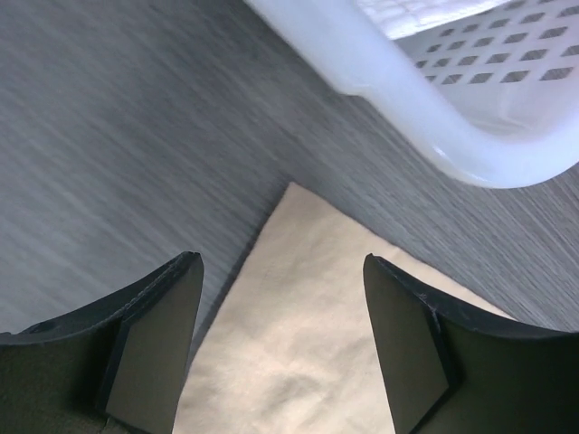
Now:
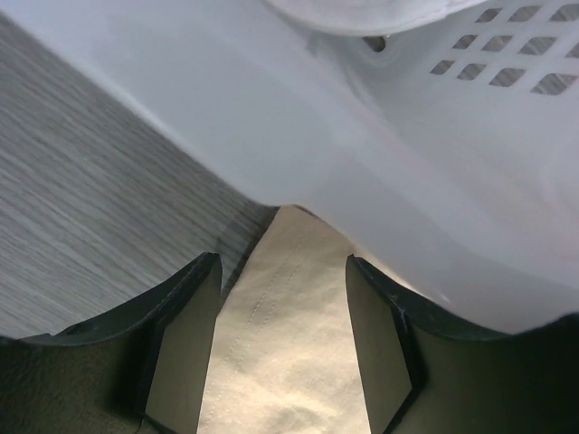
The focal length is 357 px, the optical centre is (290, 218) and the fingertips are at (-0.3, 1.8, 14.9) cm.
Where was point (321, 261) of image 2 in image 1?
[323, 232]
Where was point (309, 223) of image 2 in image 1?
[313, 199]
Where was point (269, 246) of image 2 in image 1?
[278, 219]
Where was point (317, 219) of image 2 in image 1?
[320, 196]
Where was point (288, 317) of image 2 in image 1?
[292, 285]
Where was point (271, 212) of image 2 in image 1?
[280, 193]
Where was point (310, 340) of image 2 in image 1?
[311, 307]
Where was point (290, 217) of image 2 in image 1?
[298, 193]
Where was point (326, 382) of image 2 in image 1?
[325, 347]
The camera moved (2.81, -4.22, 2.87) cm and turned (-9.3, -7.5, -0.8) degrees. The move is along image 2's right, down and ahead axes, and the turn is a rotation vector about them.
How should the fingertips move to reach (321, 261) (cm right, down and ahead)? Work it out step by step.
In image 1: (323, 232)
Lens distortion: small
With the camera's turn undone = (323, 232) rotated by (9.3, 7.5, 0.8) degrees = (372, 174)
Shift in y = 174 - 261 = -87 px
Pixels from centre = 174 - 218 = -44 px
Depth = (focal length * move down - pixels from centre * move ahead) / shift = (357 * (-4.22) - (-44) * 2.87) / (-87) = (-1506.54 - (-126.28)) / (-87) = -1380.26 / (-87) = 15.9 cm
Right of the camera = (x - centre x) * depth / focal length = (321 - 290) * 15.9 / 357 = 1.4 cm
Down from the camera = (y - centre y) * depth / focal length = (261 - 218) * 15.9 / 357 = 1.9 cm
Offset = (right, down, depth) - fingertips = (1.4, 1.9, 15.9) - (-0.3, 1.8, 14.9) = (1.7, 0.1, 1.0) cm
If I closed now, would that point be between the fingertips? maybe
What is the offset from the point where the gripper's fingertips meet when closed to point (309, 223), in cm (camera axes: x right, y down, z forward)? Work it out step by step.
In image 1: (313, 199)
Lens distortion: small
With the camera's turn undone = (313, 199) rotated by (9.3, 7.5, 0.8) degrees = (362, 140)
Shift in y = 140 - 223 = -83 px
Pixels from centre = 140 - 218 = -78 px
Depth = (focal length * move down - pixels from centre * move ahead) / shift = (357 * (-4.22) - (-78) * 2.87) / (-83) = (-1506.54 - (-223.86)) / (-83) = -1282.68 / (-83) = 15.5 cm
Right of the camera = (x - centre x) * depth / focal length = (309 - 290) * 15.5 / 357 = 0.8 cm
Down from the camera = (y - centre y) * depth / focal length = (223 - 218) * 15.5 / 357 = 0.2 cm
Offset = (right, down, depth) - fingertips = (0.8, 0.2, 15.5) - (-0.3, 1.8, 14.9) = (1.1, -1.6, 0.6) cm
If I closed now, would that point be between the fingertips? no
